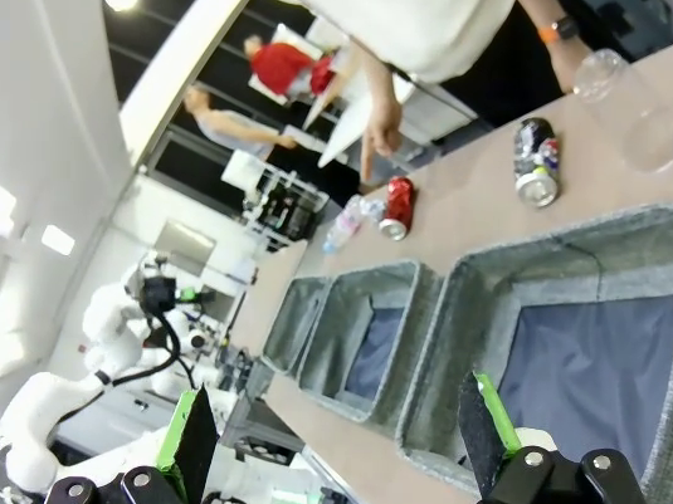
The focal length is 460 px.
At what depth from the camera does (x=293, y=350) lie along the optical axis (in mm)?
1123

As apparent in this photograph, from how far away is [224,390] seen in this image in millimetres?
2143

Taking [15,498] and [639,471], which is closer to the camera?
[639,471]

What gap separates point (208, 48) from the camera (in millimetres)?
5296

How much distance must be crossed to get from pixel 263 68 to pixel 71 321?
405.6cm

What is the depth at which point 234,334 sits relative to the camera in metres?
2.69

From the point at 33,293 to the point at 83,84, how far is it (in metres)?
2.15

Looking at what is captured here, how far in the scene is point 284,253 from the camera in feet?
7.96

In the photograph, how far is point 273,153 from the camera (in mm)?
3680

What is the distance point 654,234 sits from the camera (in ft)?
0.94

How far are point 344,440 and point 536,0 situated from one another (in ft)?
2.47

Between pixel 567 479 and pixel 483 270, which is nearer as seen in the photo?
pixel 567 479

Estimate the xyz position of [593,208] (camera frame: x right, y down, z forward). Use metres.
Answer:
(0.275, -0.049, 0.440)

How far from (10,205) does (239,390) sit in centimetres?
222.5

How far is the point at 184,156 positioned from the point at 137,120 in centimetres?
96.8

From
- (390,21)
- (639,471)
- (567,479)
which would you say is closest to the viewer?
(567,479)

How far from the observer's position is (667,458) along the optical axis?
0.20 meters

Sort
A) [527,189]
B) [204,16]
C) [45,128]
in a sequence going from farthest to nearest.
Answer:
1. [204,16]
2. [45,128]
3. [527,189]

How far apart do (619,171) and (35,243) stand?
4255 mm

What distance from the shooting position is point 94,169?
14.371ft

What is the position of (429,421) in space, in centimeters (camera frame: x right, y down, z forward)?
(9.6, 17.2, 44.2)

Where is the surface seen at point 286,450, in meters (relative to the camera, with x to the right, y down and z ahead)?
(-0.251, 1.022, 2.213)

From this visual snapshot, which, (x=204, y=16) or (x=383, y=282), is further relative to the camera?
(x=204, y=16)
